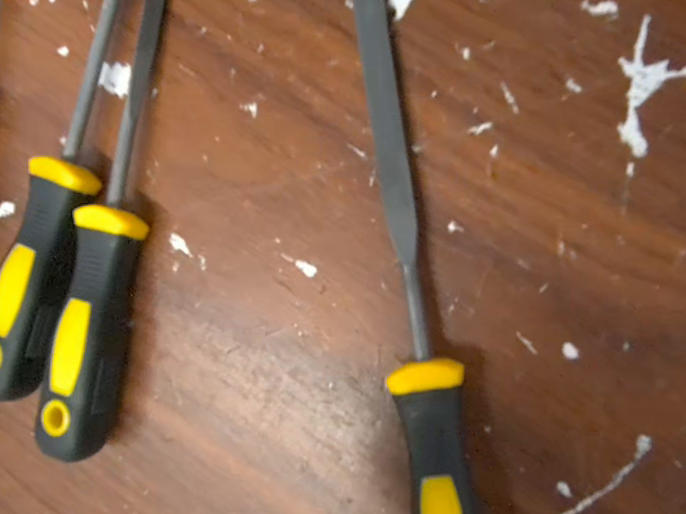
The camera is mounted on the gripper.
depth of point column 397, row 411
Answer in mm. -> Approx. 136 mm.
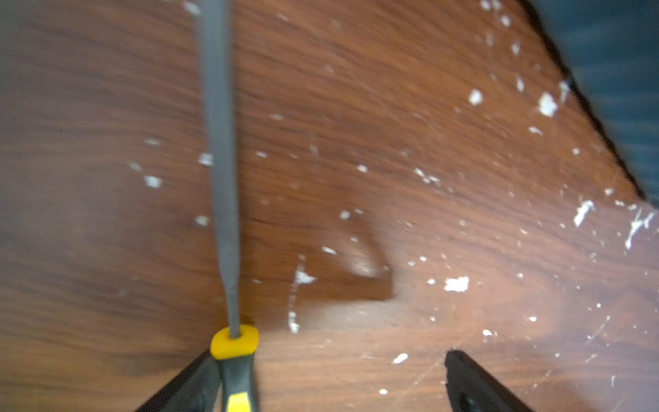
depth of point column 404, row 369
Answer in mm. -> Approx. 131 mm.
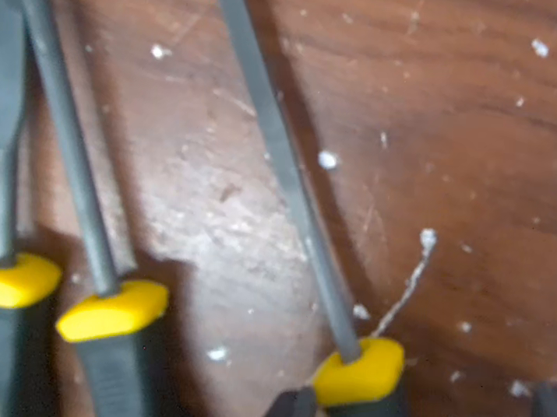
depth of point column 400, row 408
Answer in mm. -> Approx. 100 mm.
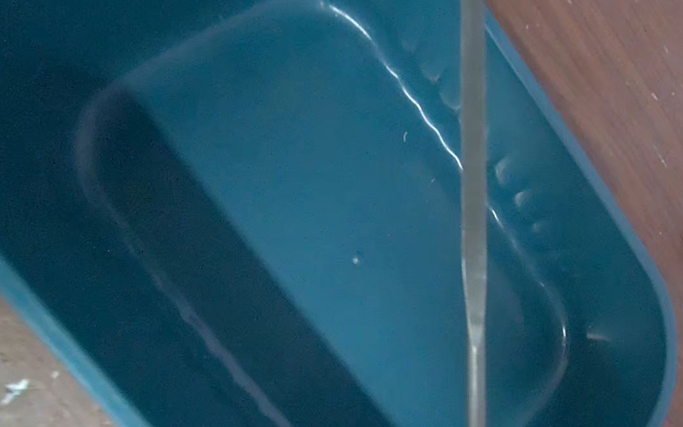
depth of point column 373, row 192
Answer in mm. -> Approx. 223 mm.
